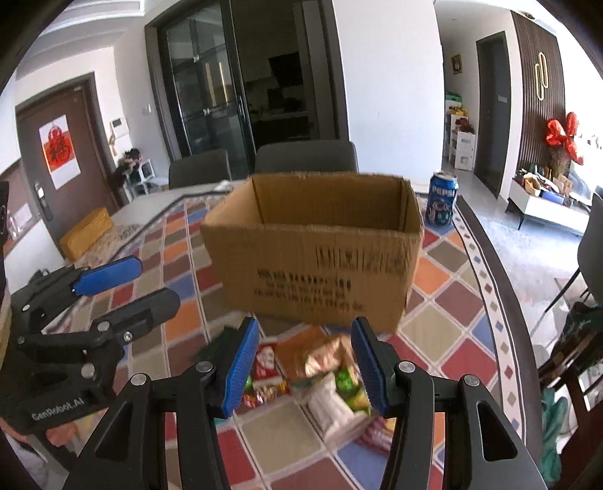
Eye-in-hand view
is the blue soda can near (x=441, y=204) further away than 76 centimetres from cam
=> No
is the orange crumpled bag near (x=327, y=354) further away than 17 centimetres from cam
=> Yes
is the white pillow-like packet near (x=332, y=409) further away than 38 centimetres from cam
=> No
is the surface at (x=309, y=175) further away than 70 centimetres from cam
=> No
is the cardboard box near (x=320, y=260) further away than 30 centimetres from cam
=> No
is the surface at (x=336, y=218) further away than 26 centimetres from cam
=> Yes
